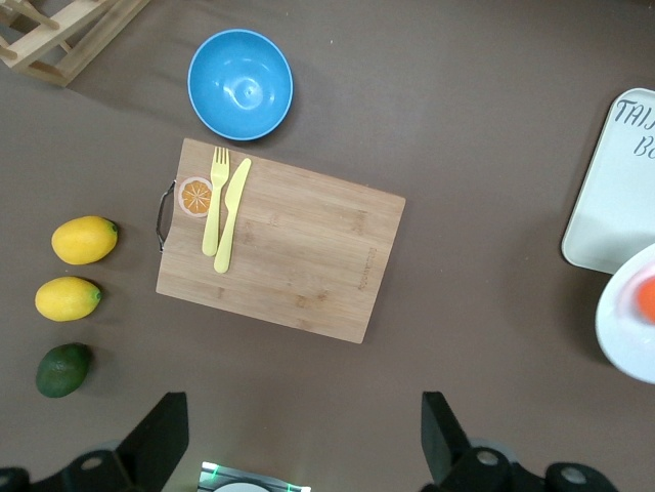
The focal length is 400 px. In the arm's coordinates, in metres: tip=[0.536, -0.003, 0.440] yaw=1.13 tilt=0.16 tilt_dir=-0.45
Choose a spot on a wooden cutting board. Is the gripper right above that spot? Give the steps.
Wooden cutting board: at (314, 235)
Going straight down, the gripper lands at: (323, 220)
Offset right in the image ≈ -0.014 m
Offset up in the image ≈ -0.022 m
Image right, in the arm's axes = (cos(yaw), sin(yaw)) = (cos(1.13), sin(1.13)) = (0.427, 0.904)
Image up, in the arm's axes = (-sin(yaw), cos(yaw)) = (-0.904, 0.427)
Move = offset right × image right + offset up × image up = -0.014 × (0.427, 0.904) + (-0.022) × (-0.904, 0.427) = (0.014, -0.022) m
Target = tip + move = (0.536, -0.003) + (0.014, -0.022) = (0.550, -0.025) m
Distance to move = √(0.014² + (-0.022)²) = 0.026 m
Lined up (within 0.02 m)? 0.026 ≥ 0.02, so no
